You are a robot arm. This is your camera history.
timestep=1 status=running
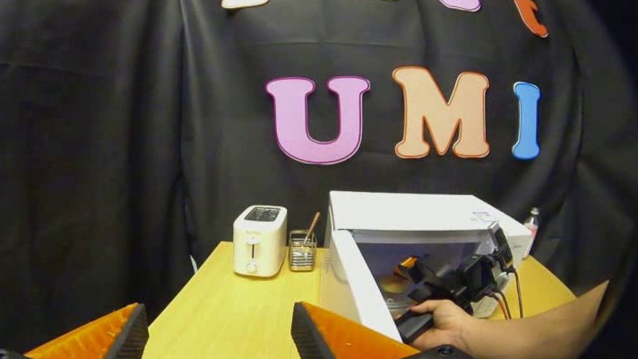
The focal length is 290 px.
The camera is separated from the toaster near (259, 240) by 0.638 m.
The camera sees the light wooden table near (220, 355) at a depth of 0.381 m.
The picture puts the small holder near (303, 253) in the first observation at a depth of 0.741 m.
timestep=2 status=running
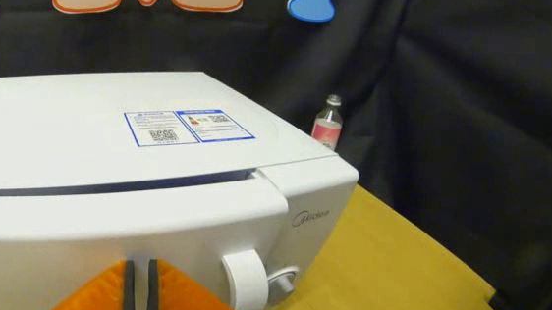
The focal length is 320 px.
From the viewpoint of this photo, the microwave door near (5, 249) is 0.091 m away.
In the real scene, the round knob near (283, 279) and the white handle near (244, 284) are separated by 0.074 m, point to point.
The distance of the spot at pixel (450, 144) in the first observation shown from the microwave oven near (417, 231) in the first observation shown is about 0.496 m.
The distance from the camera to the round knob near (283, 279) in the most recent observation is 0.224 m.
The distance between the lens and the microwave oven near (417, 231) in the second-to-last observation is 0.463 m.
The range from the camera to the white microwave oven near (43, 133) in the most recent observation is 0.155 m.
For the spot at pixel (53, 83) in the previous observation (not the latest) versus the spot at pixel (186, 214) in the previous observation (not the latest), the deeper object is the spot at pixel (186, 214) in the previous observation (not the latest).
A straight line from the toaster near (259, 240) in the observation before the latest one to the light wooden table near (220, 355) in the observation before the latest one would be 0.313 m long.
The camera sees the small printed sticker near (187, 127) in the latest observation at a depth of 0.215 m.
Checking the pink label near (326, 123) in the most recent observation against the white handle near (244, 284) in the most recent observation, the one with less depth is the white handle.
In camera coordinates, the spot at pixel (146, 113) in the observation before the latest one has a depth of 0.688 m.
